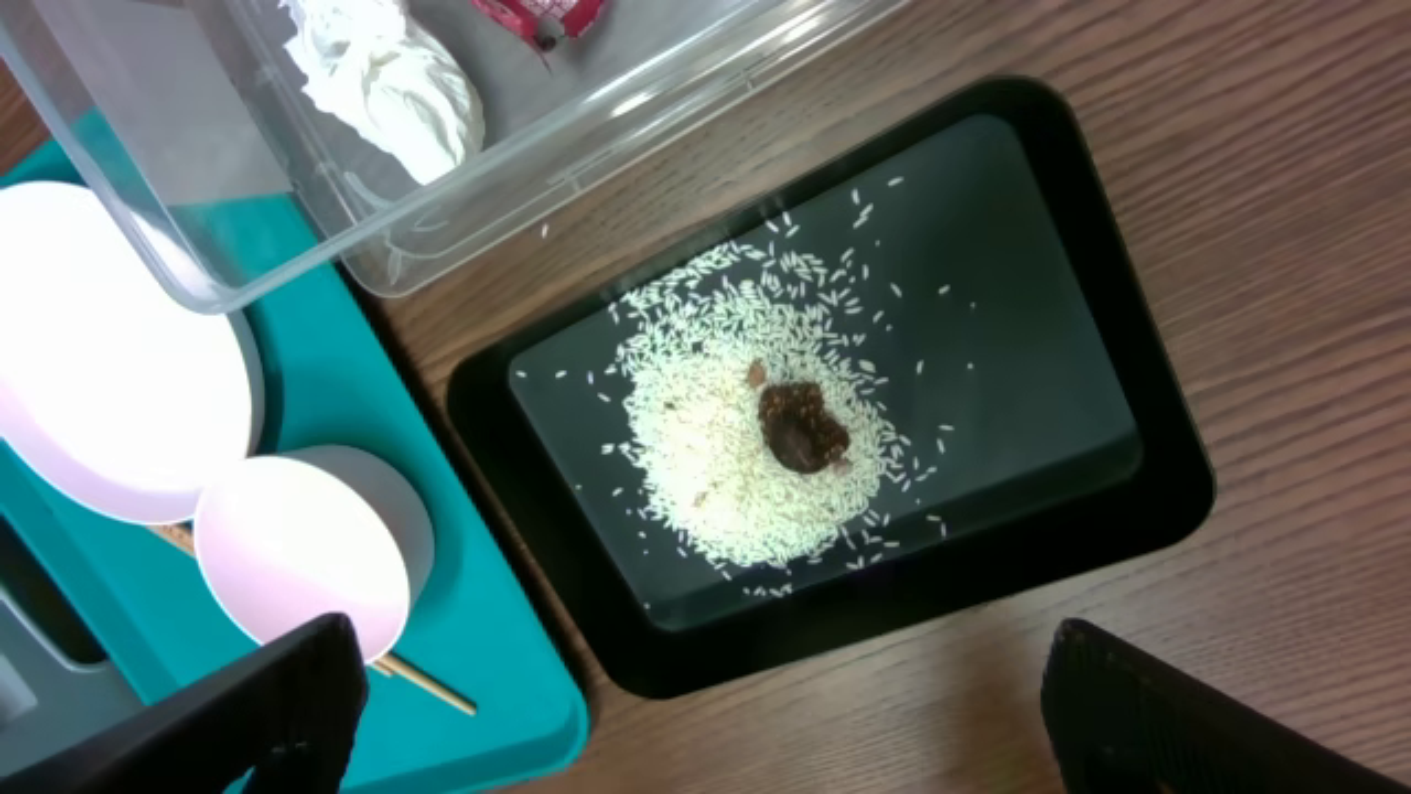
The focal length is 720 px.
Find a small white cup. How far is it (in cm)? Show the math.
Pixel: (316, 543)
Endpoints: (194, 524), (430, 568)
Apparent size = √((430 − 194)² + (568 − 524)²) = 240 px
Physical size ≈ 12.1 cm
Depth = focal length × physical size / apparent size = 720 × 12.1 / 240 = 36.3 cm
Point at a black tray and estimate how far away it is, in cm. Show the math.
Pixel: (1070, 484)
Endpoints: (519, 529), (1137, 289)
Apparent size = √((1137 − 519)² + (529 − 289)²) = 663 px
Physical size ≈ 28.4 cm
Depth = focal length × physical size / apparent size = 720 × 28.4 / 663 = 30.8 cm
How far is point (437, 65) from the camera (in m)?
0.279
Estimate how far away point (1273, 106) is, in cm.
25.3
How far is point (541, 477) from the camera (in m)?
0.357
